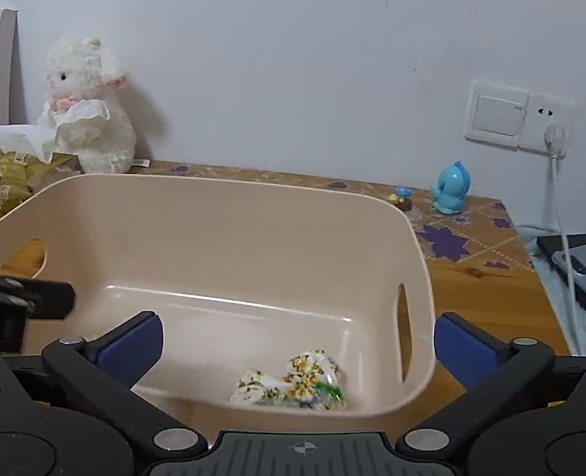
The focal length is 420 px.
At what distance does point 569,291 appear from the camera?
0.49 meters

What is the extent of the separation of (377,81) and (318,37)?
105 mm

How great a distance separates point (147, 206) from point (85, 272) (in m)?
0.10

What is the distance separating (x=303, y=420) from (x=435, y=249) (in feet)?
1.22

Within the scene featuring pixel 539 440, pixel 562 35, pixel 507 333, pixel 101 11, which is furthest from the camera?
pixel 101 11

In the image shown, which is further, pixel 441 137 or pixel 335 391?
pixel 441 137

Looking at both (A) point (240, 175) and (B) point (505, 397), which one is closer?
(B) point (505, 397)

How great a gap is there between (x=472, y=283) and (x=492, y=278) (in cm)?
3.2

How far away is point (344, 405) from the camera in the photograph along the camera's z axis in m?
0.28

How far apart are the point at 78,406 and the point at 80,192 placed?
318 millimetres

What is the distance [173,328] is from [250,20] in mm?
435

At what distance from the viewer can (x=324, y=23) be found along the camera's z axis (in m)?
0.54

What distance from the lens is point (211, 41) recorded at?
574mm

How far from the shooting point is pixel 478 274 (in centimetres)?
44.1

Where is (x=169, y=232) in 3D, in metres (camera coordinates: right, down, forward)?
(-0.108, -0.004, 0.362)

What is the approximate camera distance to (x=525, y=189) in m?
0.60

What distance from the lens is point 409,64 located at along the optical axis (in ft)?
1.79

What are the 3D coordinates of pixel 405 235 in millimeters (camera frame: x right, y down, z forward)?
(78, -1, 291)

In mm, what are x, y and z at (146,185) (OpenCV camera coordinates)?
(-124, -44, 343)

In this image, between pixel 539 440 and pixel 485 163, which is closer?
pixel 539 440

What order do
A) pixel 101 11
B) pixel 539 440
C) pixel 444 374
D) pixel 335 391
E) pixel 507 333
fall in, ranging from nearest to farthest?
1. pixel 539 440
2. pixel 335 391
3. pixel 444 374
4. pixel 507 333
5. pixel 101 11

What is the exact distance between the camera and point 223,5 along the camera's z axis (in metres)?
0.54

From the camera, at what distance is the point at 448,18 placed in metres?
0.50
